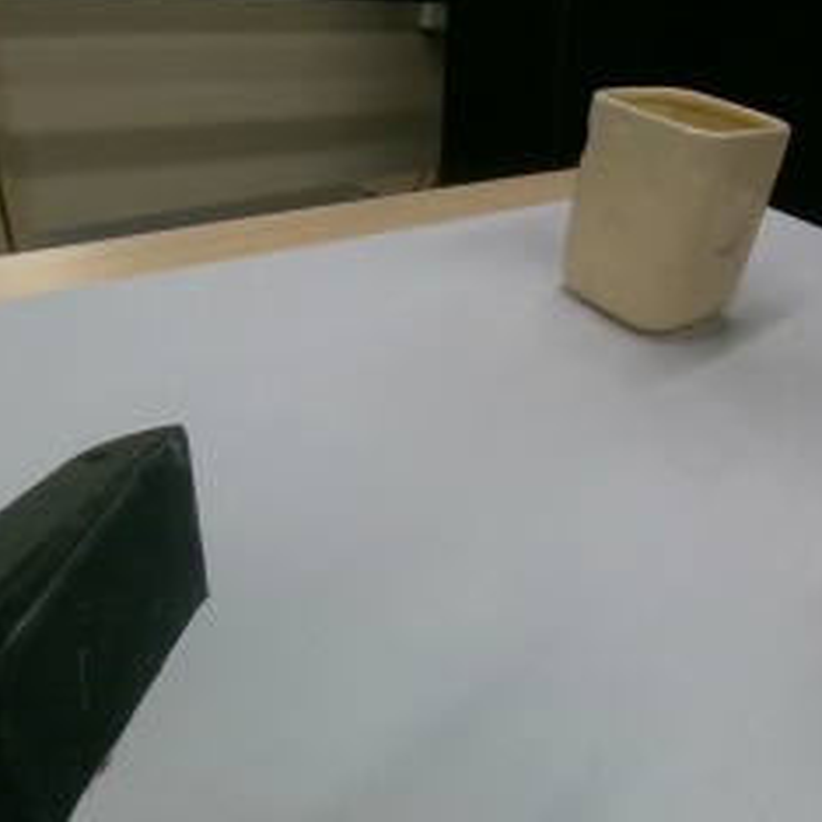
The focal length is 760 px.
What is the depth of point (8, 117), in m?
1.244
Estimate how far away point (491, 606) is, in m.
0.238
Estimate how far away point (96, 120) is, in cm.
133.7
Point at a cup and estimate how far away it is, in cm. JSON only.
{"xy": [680, 162], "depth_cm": 35.1}
